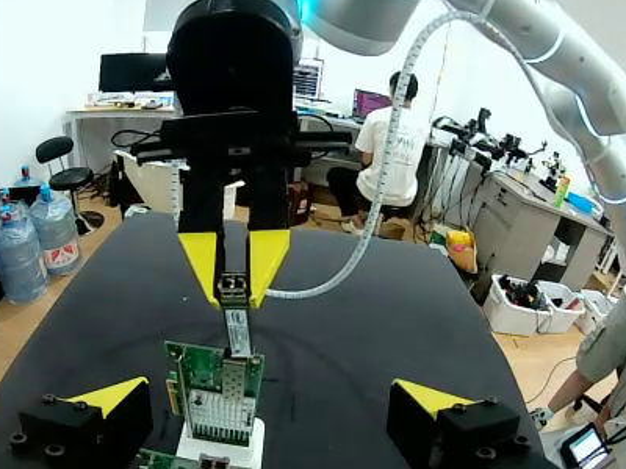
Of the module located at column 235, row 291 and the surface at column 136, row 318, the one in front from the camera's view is the module located at column 235, row 291.
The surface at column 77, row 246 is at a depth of 4.9 feet.
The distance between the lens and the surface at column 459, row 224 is 7.3 feet.
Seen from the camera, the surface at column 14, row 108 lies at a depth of 4.5 feet.
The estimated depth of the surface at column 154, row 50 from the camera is 8.3 feet.
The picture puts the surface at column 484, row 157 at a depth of 6.3 feet.
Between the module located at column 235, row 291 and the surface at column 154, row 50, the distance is 10.9 feet.
